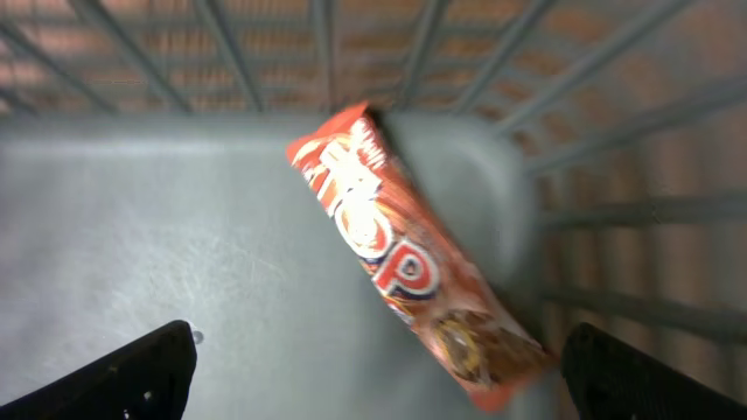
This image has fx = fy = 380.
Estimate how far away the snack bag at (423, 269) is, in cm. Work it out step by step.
True size ≈ 16.8 cm
Endpoints: (320, 127), (513, 392)
Size in pixels = √((513 - 320)² + (392 - 127)²) = 328 px
Depth = focal length · true size / size in pixels = 380 · 16.8 / 328 = 19.5 cm
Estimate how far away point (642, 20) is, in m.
0.12
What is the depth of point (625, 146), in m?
0.14
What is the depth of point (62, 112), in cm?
18.2
